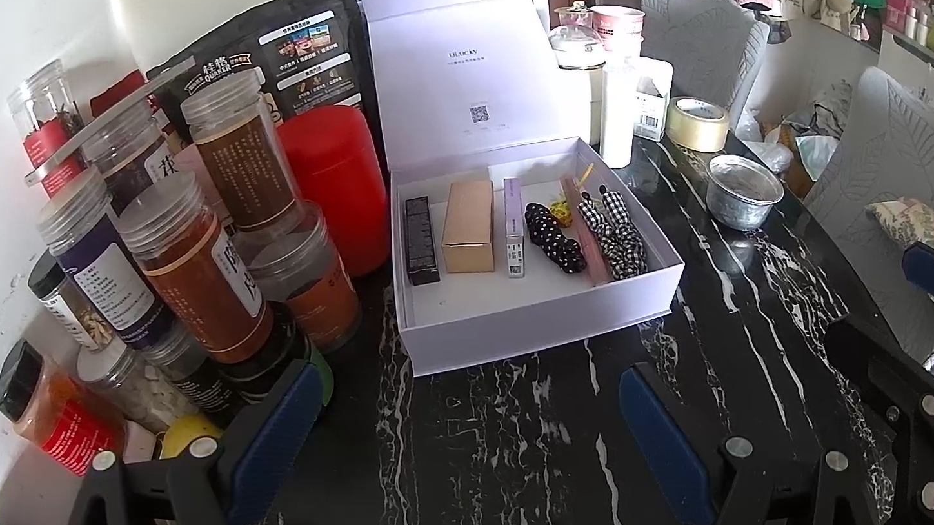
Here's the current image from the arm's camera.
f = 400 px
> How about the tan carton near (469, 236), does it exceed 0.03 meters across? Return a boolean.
true
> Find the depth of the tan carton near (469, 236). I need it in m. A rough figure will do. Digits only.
0.35
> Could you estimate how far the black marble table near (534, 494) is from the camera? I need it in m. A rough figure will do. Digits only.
0.22
